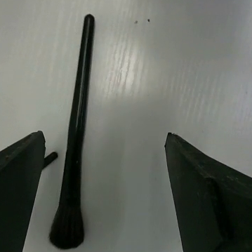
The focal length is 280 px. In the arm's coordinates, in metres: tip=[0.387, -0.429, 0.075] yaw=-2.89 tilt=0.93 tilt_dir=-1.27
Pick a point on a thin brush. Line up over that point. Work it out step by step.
Thin brush: pixel (77, 104)
Going straight down, the gripper lands at: (113, 134)
Offset right in the picture: about -0.025 m
Offset up in the picture: about 0.022 m
Picture right, in the arm's axes = (cos(yaw), sin(yaw)) = (cos(-2.89), sin(-2.89)) = (-0.969, -0.249)
Picture up, in the arm's axes = (-sin(yaw), cos(yaw)) = (0.249, -0.969)
Move = offset right * picture right + offset up * picture up = -0.025 * (-0.969, -0.249) + 0.022 * (0.249, -0.969) = (0.030, -0.015) m
Target = tip + move = (0.387, -0.429) + (0.030, -0.015) = (0.417, -0.444) m
Distance to move = sqrt(0.030^2 + (-0.015)^2) = 0.034 m
Already lined up (within 0.02 m)? 0.034 >= 0.02, so no
